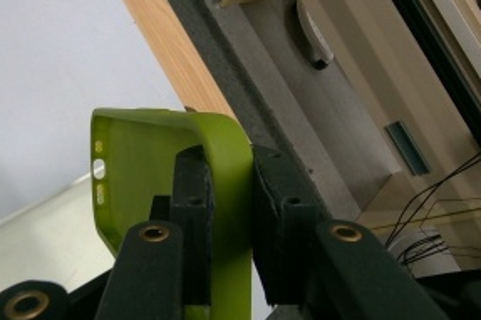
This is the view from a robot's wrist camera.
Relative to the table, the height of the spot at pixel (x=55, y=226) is 0 centimetres.
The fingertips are 26 centimetres off the table.
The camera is 35 centimetres above the table.
